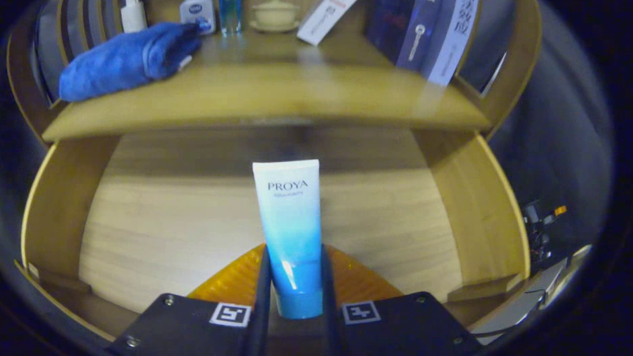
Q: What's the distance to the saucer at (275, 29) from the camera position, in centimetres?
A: roughly 28.0 centimetres
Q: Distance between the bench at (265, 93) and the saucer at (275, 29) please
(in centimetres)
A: roughly 20.5 centimetres
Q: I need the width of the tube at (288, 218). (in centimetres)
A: roughly 3.4 centimetres
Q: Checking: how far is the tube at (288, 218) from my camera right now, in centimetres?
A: roughly 12.1 centimetres
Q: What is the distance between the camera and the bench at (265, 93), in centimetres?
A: roughly 17.4 centimetres
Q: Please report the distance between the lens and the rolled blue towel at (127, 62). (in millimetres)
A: roughly 139 millimetres
